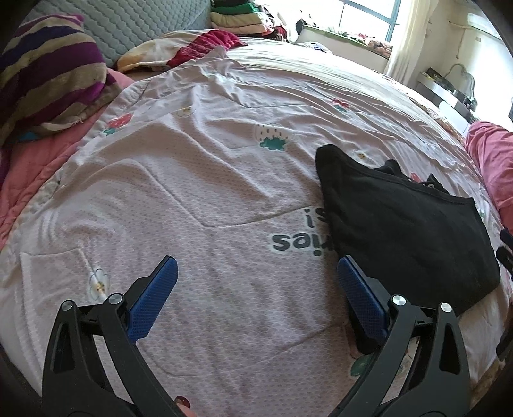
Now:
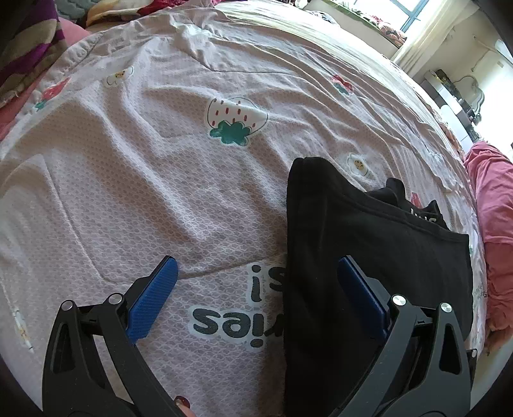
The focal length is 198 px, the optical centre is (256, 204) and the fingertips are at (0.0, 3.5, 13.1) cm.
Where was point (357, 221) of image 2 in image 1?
[363, 180]
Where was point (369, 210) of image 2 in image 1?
[370, 175]
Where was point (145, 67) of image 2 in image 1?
[199, 106]
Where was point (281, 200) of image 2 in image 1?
[313, 176]
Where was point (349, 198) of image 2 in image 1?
[354, 167]
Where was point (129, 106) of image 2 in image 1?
[201, 130]
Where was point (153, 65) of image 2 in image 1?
[203, 105]
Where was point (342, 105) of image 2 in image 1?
[342, 119]
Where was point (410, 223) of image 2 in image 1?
[408, 185]
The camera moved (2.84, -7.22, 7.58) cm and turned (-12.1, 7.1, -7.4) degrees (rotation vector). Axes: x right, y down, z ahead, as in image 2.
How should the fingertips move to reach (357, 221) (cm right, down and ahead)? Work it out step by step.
Same point in image 1: (363, 180)
Lens distortion: noticeable, but triangulation still works here
Without the rotation = (363, 180) rotated by (12.1, -7.1, 7.4) degrees = (341, 151)
Shift in y = 151 - 221 = -70 px
Pixels from centre = 151 - 204 = -53 px
Depth = (focal length * move down - pixels from centre * move ahead) / shift = (198 * (-7.22) - (-53) * 7.58) / (-70) = (-1429.56 - (-401.74)) / (-70) = -1027.82 / (-70) = 14.7 cm
Right of the camera ~ 8.3 cm
Down from the camera ~ 1.4 cm
From the fingertips = (right, down, depth) - fingertips = (8.3, 1.4, 14.7) - (0.0, 3.5, 13.1) = (8.3, -2.1, 1.6) cm
If I closed now, would that point be between the fingertips? no
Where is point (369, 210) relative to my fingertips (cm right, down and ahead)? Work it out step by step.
Same point in image 1: (370, 175)
Lens distortion: noticeable, but triangulation still works here
Without the rotation = (370, 175) rotated by (12.1, -7.1, 7.4) degrees = (349, 147)
Shift in y = 147 - 210 = -63 px
Pixels from centre = 147 - 204 = -57 px
Depth = (focal length * move down - pixels from centre * move ahead) / shift = (198 * (-7.22) - (-57) * 7.58) / (-63) = (-1429.56 - (-432.06)) / (-63) = -997.5 / (-63) = 15.8 cm
Right of the camera ~ 10.2 cm
Down from the camera ~ 0.5 cm
From the fingertips = (right, down, depth) - fingertips = (10.2, 0.5, 15.8) - (0.0, 3.5, 13.1) = (10.2, -3.0, 2.7) cm
If I closed now, would that point be between the fingertips? no
